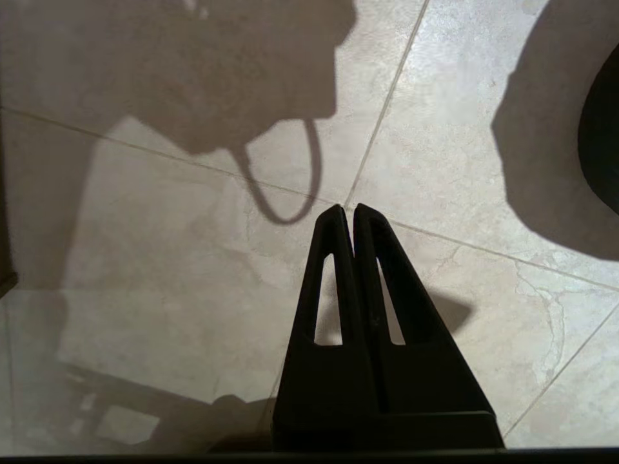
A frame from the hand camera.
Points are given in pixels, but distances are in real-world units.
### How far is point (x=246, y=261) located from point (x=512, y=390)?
Around 34.1 cm.

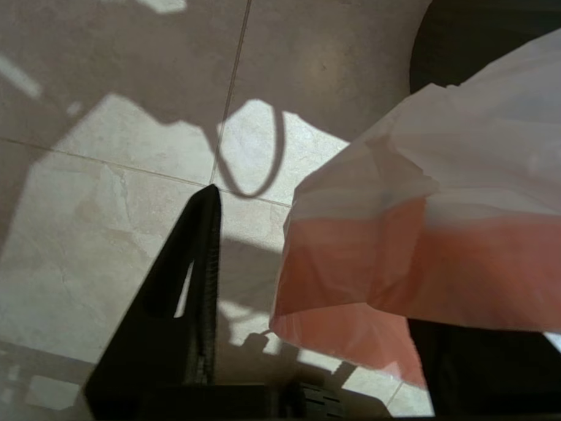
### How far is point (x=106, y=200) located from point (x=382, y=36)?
Around 30.0 cm.

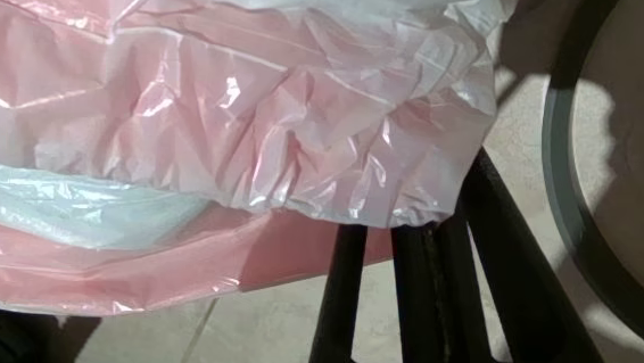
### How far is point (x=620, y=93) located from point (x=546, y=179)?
Around 5.7 cm.

